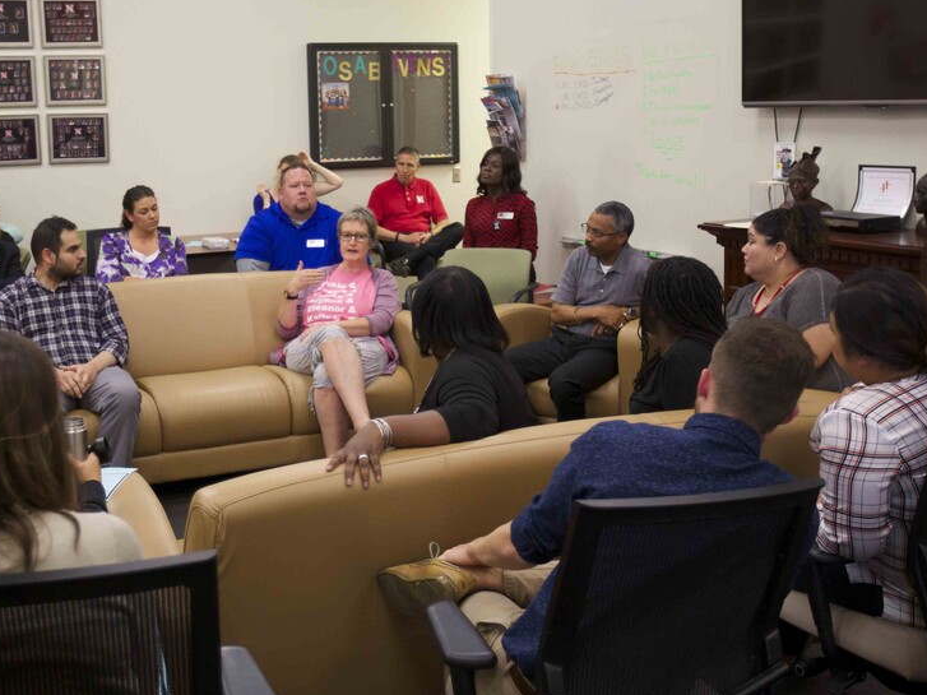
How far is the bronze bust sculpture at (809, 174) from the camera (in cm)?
471.1
